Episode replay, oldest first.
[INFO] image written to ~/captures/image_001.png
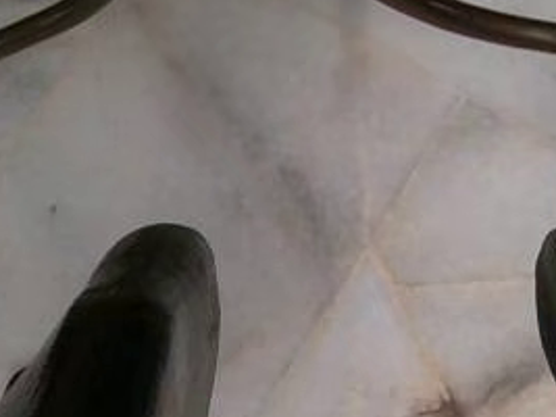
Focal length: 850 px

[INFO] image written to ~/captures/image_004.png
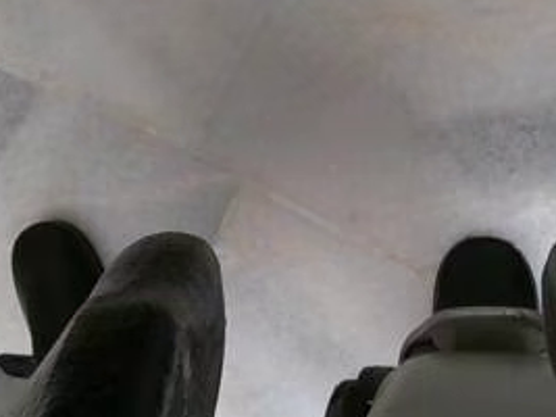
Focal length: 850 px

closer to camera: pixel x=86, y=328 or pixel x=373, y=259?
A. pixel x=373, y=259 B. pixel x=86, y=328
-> B
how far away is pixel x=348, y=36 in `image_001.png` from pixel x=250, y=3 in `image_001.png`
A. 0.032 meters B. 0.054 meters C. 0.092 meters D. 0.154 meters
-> C
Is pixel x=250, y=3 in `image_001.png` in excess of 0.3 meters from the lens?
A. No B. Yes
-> B
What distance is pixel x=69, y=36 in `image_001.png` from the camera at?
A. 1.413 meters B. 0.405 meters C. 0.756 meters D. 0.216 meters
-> C
